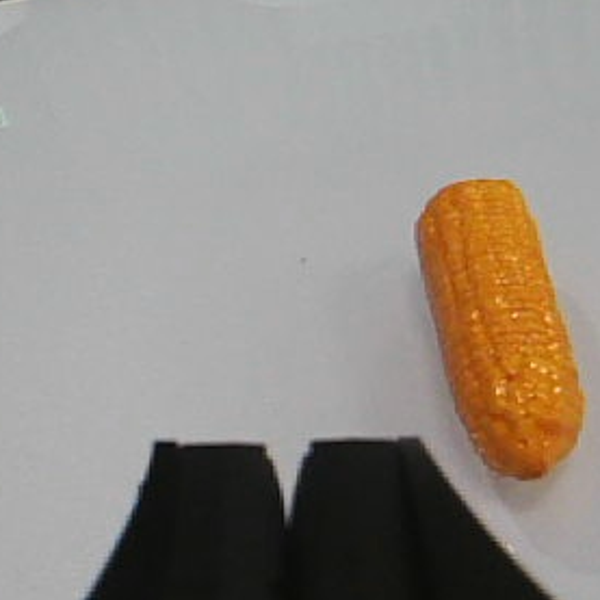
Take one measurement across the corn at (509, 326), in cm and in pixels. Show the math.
Physical span ≈ 3.8 cm
Opposite edges: (441, 344), (560, 314)
Apparent span = √((560 - 441)² + (344 - 314)²) = 123 px
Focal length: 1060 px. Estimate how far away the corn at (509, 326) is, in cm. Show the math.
Depth = focal length × physical span / apparent span = 1060 × 3.8 / 123 = 32.7 cm
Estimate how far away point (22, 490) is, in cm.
37.4
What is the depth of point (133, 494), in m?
0.36
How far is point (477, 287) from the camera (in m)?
0.34
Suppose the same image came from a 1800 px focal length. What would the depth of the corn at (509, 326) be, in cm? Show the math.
Depth = focal length × physical span / apparent span = 1800 × 3.8 / 123 = 55.6 cm
